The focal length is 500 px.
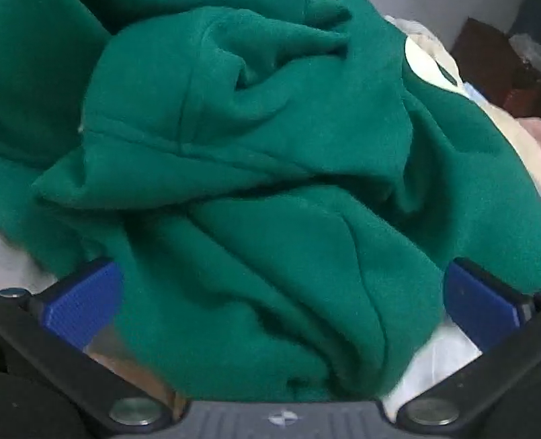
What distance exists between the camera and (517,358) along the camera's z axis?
0.074 meters

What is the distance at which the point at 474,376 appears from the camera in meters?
0.072

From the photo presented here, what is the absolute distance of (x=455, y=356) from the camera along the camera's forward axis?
306 mm

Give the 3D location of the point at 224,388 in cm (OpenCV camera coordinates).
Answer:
(-2.1, 7.5, 21.6)

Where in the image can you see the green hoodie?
(232,139)

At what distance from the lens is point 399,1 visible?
1974mm

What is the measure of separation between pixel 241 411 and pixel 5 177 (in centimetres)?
23.5

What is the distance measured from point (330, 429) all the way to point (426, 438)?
0.012 metres

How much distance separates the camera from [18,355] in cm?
7.6

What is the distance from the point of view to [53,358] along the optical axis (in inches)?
2.98

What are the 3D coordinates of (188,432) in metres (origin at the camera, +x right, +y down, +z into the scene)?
(-0.011, 0.028, 0.061)

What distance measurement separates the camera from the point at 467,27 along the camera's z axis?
6.737ft

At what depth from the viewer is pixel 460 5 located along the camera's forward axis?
6.479 ft
